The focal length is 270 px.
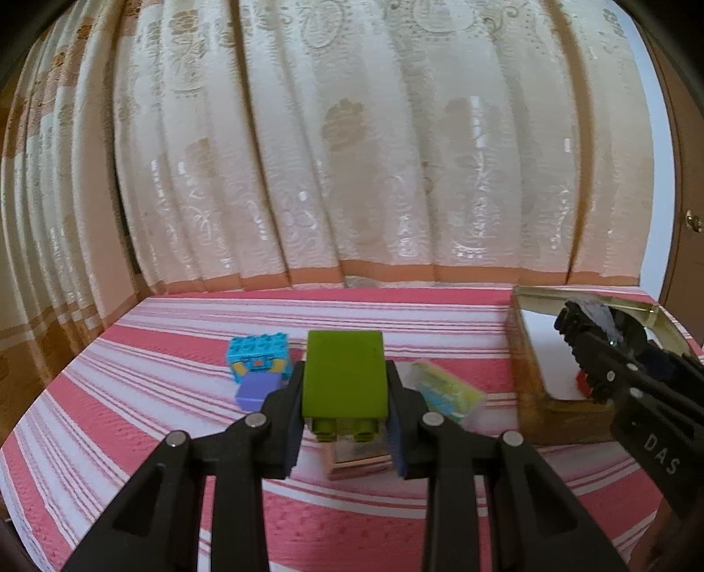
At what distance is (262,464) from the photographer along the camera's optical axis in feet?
0.210

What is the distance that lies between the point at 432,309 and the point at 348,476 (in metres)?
0.261

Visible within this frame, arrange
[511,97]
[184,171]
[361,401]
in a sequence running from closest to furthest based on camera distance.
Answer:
[361,401] → [511,97] → [184,171]

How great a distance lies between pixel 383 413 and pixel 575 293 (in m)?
0.349

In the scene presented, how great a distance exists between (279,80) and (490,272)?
0.447 metres

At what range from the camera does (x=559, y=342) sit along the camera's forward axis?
0.806 ft

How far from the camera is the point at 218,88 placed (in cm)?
28.5

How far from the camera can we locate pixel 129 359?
0.310m

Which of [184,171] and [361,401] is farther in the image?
[184,171]

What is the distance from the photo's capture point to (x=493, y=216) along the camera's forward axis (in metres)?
0.353

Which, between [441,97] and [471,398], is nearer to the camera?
[471,398]

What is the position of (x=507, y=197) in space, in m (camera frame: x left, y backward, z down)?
(-0.247, -0.331, -0.157)

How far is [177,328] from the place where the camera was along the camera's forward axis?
38.6cm

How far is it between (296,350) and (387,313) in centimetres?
13.6

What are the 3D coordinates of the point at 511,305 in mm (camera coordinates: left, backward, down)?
(-199, -278, 5)

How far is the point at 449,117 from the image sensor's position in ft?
0.970

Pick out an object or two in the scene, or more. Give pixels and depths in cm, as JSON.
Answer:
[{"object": "purple block", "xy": [255, 392], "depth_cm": 22.7}, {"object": "yellow-green packet", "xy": [449, 392], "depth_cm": 19.8}, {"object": "small copper-framed box", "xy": [357, 458], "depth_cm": 16.5}, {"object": "cream curtain", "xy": [352, 154], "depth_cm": 35.6}, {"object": "tin", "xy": [524, 335], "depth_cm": 21.1}, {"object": "blue brick", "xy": [260, 357], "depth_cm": 25.1}]

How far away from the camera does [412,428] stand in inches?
2.95
